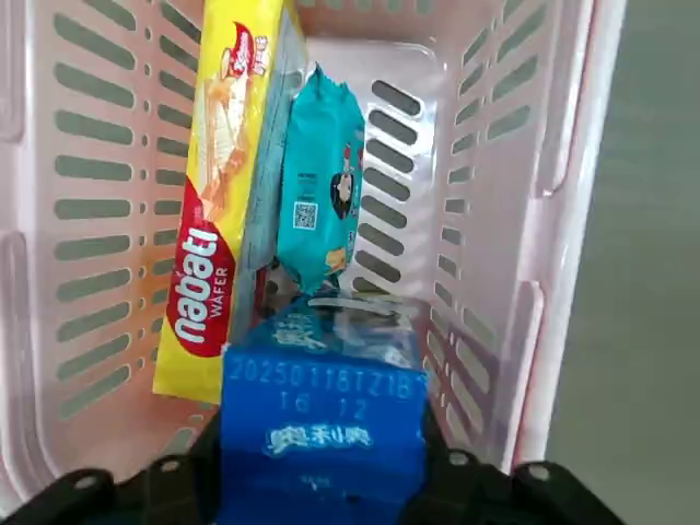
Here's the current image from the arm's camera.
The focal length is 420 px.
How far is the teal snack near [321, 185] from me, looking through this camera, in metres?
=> approx. 0.230 m
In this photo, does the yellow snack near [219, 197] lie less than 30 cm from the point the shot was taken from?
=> yep
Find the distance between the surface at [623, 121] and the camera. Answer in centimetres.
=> approx. 26.5 cm
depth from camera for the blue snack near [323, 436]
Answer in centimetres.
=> approx. 11.5 cm
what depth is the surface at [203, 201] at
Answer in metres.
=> approx. 0.188 m
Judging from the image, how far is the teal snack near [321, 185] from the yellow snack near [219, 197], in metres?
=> approx. 0.061 m
